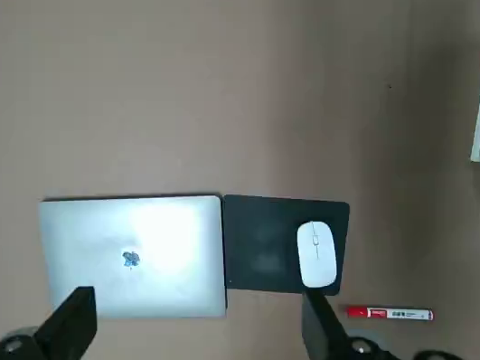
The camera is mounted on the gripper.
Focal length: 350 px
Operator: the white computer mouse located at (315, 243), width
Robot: Roughly 2.2 inches.
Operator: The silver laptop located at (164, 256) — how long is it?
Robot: Roughly 12.0 inches.
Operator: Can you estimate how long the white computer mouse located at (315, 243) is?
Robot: Roughly 4.2 inches.
